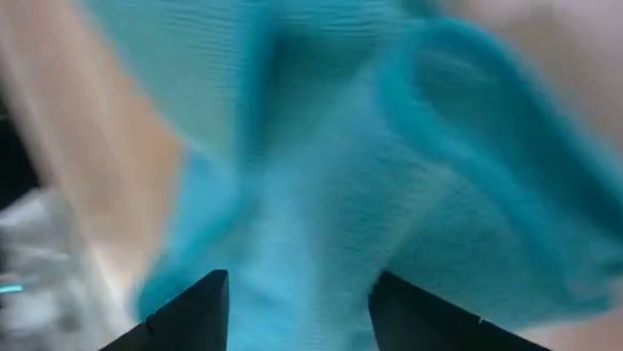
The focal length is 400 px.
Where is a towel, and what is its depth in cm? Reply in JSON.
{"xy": [389, 152], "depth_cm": 10.4}
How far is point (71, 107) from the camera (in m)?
0.271
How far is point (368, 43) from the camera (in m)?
0.100
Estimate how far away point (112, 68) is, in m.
0.220
